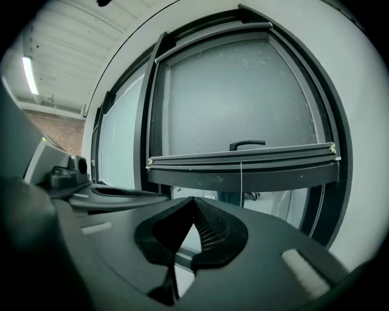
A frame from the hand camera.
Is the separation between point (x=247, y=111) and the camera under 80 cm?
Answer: yes
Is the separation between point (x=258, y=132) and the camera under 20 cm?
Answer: no
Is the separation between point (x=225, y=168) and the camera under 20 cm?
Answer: no
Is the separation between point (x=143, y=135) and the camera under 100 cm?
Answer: yes
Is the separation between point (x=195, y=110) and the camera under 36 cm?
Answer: no
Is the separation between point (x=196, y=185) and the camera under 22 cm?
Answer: no
